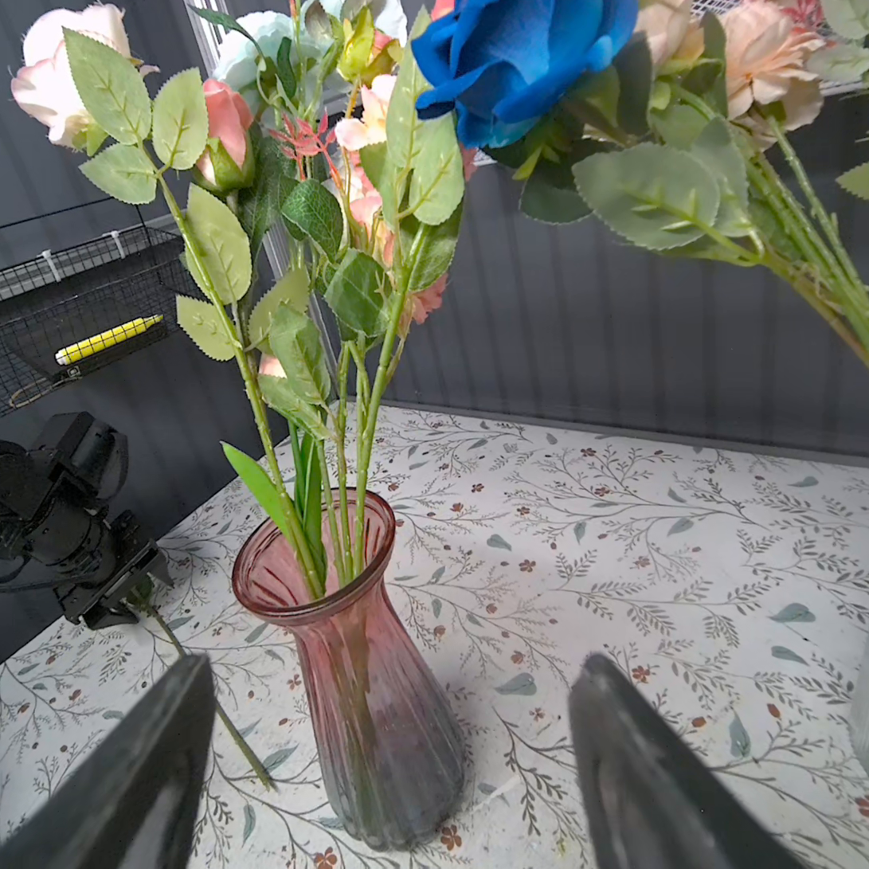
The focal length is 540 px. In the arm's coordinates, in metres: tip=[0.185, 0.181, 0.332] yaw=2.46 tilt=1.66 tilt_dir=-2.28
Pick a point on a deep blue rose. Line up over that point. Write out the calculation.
Deep blue rose: at (535, 27)
Where the gripper would land: below the picture
Gap right in the picture ~ 0.074 m
Gap up in the picture ~ 0.120 m
Picture right, in the arm's axes = (cos(yaw), sin(yaw)) = (cos(2.46), sin(2.46)) = (-0.777, 0.630)
Picture up, in the arm's axes = (-sin(yaw), cos(yaw)) = (-0.630, -0.777)
Move = gap right * picture right + gap up * picture up = 0.074 * (-0.777, 0.630) + 0.120 * (-0.630, -0.777) = (-0.133, -0.047) m
New position = tip + move = (0.185, 0.181) + (-0.133, -0.047) = (0.052, 0.134) m
Distance to move = sqrt((-0.133)**2 + (-0.047)**2) = 0.141 m
Lined up before moving (within 0.02 m)? 0.141 >= 0.02, so no
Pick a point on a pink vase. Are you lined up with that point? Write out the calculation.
Pink vase: at (386, 727)
Where the gripper would land: below the picture
Gap right in the picture ~ -0.056 m
Gap up in the picture ~ 0.162 m
Picture right, in the arm's axes = (cos(yaw), sin(yaw)) = (cos(2.46), sin(2.46)) = (-0.777, 0.630)
Picture up, in the arm's axes = (-sin(yaw), cos(yaw)) = (-0.630, -0.777)
Move = gap right * picture right + gap up * picture up = -0.056 * (-0.777, 0.630) + 0.162 * (-0.630, -0.777) = (-0.059, -0.161) m
New position = tip + move = (0.185, 0.181) + (-0.059, -0.161) = (0.126, 0.020) m
Distance to move = sqrt((-0.059)**2 + (-0.161)**2) = 0.171 m
Lined up (within 0.02 m)? 0.171 >= 0.02, so no
